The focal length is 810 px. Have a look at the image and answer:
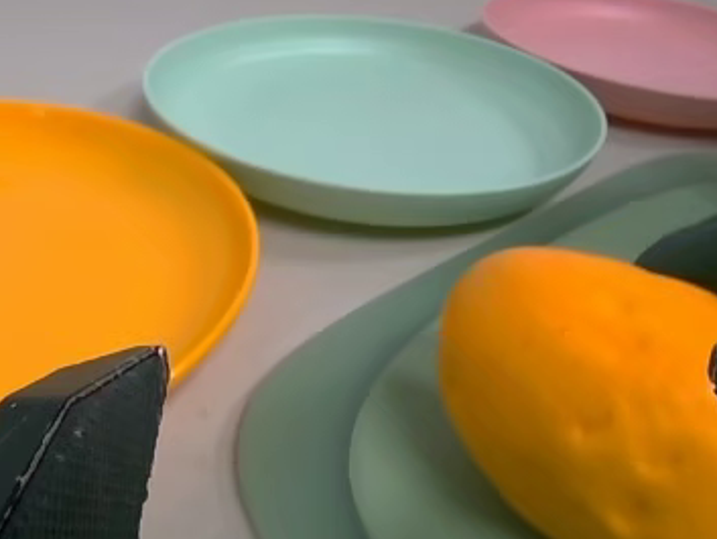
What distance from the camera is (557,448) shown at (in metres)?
0.139

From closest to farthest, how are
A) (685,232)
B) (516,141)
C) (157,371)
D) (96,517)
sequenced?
(96,517)
(157,371)
(685,232)
(516,141)

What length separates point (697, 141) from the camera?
0.377 metres

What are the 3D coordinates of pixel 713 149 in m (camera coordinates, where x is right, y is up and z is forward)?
(0.165, 0.056, 0.370)

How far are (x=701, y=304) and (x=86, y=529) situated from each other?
0.125 metres

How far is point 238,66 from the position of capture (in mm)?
390

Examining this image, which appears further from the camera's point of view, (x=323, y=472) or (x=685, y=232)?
(x=685, y=232)

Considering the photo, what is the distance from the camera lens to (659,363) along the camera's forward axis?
5.40 inches

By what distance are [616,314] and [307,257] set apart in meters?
0.128

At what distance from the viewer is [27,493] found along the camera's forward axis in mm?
64

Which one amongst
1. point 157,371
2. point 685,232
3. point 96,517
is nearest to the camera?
point 96,517

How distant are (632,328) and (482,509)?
5.2 cm

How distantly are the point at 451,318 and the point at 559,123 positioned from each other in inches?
8.14

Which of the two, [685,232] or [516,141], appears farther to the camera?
[516,141]

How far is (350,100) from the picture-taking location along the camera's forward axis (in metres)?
0.371

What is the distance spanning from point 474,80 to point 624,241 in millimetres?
142

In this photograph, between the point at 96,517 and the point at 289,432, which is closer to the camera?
the point at 96,517

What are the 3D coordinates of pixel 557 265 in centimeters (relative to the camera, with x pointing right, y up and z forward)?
(4.1, 0.1, 16.4)

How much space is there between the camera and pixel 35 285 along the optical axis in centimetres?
23.1

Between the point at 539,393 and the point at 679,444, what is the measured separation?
1.03 inches

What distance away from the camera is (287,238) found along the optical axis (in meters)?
0.266

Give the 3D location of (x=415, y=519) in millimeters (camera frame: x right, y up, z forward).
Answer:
(12, -53, 166)

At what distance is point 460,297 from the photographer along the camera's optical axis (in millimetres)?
168
